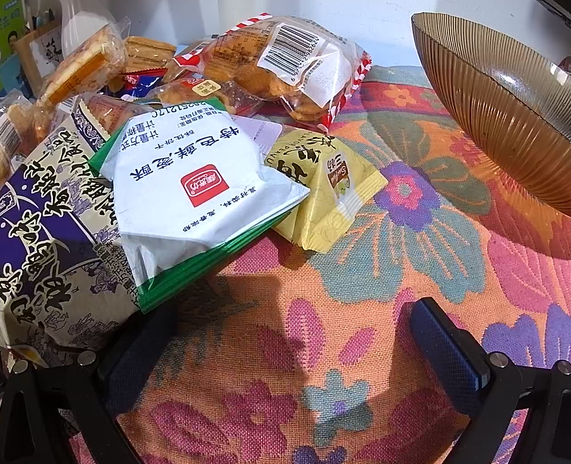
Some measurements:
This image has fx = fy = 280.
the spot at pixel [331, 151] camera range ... 11.7 cm
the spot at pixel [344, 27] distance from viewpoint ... 30.5 cm
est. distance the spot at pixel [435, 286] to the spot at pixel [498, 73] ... 27.4 cm
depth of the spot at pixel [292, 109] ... 17.0 cm
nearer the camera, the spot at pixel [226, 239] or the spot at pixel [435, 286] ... the spot at pixel [226, 239]
